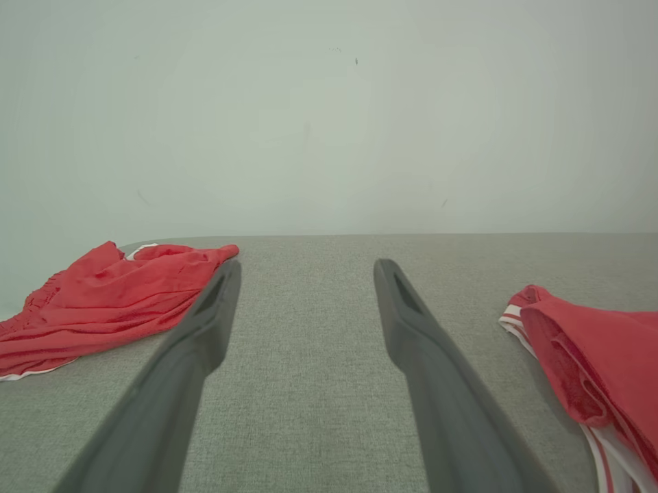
Tell me which of the spot at (554, 213) and the spot at (434, 455) sits nearer to the lens.
[A] the spot at (554, 213) [B] the spot at (434, 455)
=> B
What's the camera depth reading for the spot at (297, 245)?
[A] 23.7 cm [B] 45.5 cm
=> B
Distance from camera to the spot at (618, 448): does it exceed 10 cm?
[A] No [B] Yes
=> B
Estimate, in the real 3D scene, the distance from the spot at (554, 213) to the spot at (49, 21).
[A] 50.6 cm [B] 13.8 cm [C] 26.4 cm [D] 96.7 cm
=> D
Guess how far the spot at (275, 295) is from the lens.
[A] 109.9 cm [B] 61.0 cm [C] 33.8 cm [D] 198.1 cm
=> C
